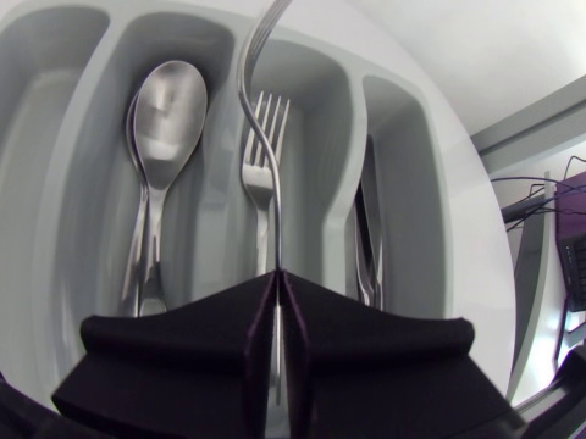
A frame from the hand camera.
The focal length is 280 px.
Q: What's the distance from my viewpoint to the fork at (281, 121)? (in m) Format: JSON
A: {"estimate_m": 0.164}
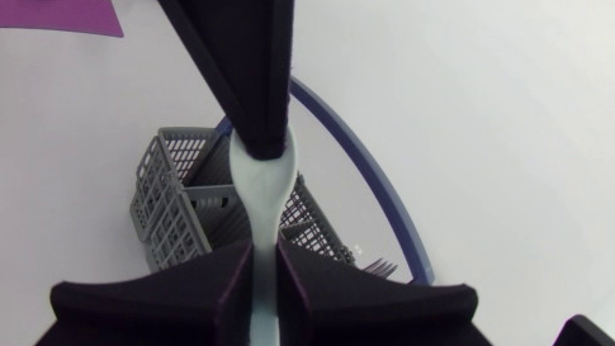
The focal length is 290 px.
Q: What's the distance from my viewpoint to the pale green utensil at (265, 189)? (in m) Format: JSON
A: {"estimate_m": 0.094}
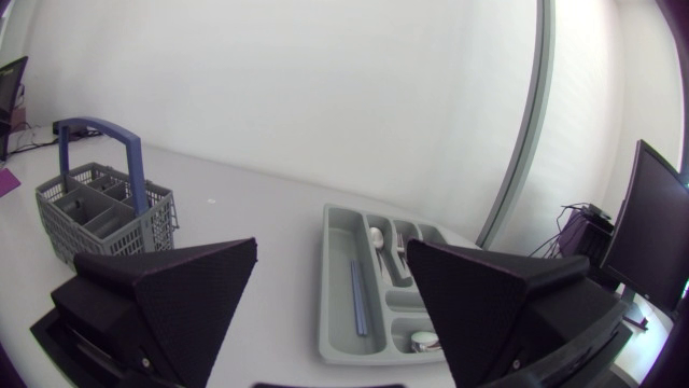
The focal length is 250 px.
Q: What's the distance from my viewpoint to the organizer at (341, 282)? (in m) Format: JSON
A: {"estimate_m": 0.385}
